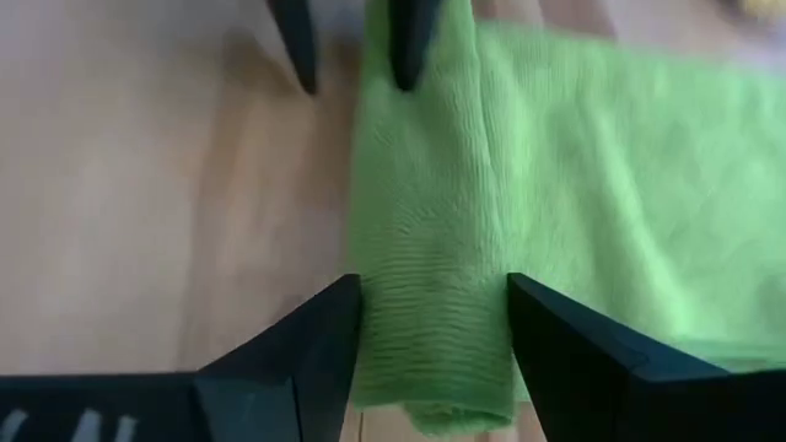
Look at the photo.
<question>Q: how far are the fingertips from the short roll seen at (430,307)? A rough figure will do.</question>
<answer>Estimated at 1 centimetre.</answer>
